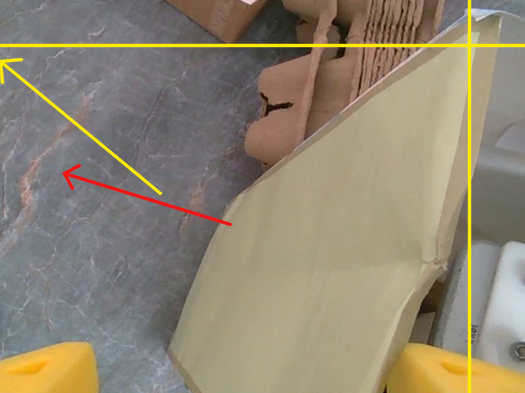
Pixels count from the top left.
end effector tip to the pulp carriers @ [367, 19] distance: 26.4cm.
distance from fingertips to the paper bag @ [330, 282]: 3.8cm.
